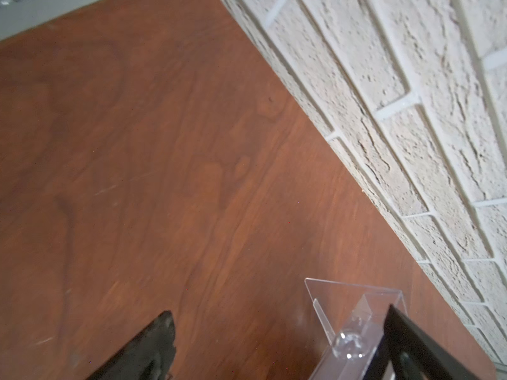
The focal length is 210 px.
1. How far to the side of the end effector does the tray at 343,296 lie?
8.1 cm to the right
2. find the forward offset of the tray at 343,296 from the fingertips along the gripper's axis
12.3 cm
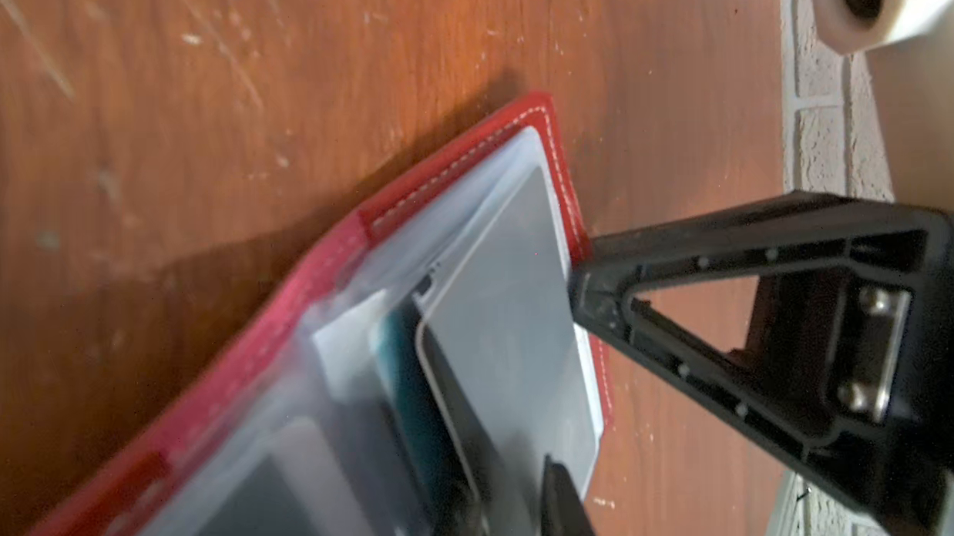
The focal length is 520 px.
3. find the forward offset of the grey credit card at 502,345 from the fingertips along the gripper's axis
1.4 cm
